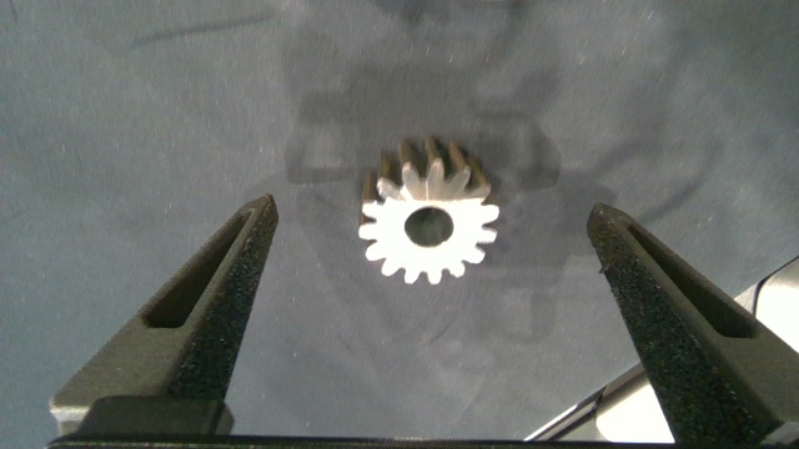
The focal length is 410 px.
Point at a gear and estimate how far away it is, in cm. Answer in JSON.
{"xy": [426, 217], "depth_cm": 12.7}
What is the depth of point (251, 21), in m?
0.115
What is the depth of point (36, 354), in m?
0.175
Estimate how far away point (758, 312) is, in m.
0.252
